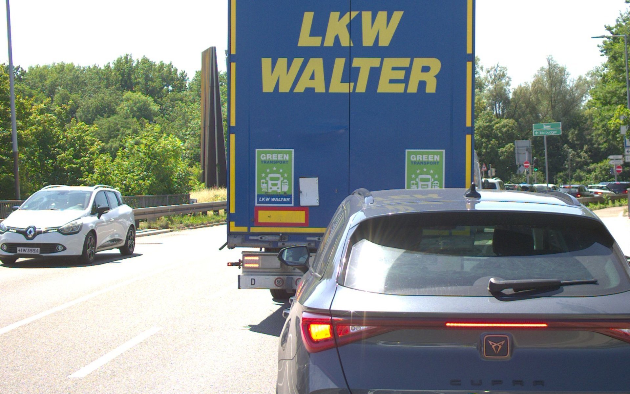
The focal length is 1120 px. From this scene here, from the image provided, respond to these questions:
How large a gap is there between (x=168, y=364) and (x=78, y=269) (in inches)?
420

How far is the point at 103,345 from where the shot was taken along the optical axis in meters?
10.3

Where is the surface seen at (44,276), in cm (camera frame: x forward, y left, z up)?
(1801, 431, -133)

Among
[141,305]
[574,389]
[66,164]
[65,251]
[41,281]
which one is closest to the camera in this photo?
[574,389]

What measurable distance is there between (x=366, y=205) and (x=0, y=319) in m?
7.88

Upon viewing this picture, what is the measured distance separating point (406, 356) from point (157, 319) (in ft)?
27.7

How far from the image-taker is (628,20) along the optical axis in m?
72.2

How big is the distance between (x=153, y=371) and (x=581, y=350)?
5.34 meters

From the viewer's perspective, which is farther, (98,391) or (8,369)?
(8,369)

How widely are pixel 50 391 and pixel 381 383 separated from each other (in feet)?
14.7

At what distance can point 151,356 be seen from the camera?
962 centimetres

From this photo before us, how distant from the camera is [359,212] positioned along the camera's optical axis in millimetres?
5231

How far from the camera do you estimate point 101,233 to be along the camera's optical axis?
2106 centimetres

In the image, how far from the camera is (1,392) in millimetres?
8007

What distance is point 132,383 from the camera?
843 cm

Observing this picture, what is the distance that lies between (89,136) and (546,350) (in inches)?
1743

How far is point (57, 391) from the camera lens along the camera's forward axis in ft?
26.4

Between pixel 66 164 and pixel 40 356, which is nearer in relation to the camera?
pixel 40 356

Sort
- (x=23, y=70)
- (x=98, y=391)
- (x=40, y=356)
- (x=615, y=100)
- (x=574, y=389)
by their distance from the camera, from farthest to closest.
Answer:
(x=615, y=100)
(x=23, y=70)
(x=40, y=356)
(x=98, y=391)
(x=574, y=389)

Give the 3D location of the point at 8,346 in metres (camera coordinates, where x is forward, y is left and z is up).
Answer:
(10.24, 2.77, -1.39)

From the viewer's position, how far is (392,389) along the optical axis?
13.5 ft

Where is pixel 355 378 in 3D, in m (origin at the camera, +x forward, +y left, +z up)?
(4.21, -0.16, -0.69)

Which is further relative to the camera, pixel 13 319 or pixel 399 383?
pixel 13 319
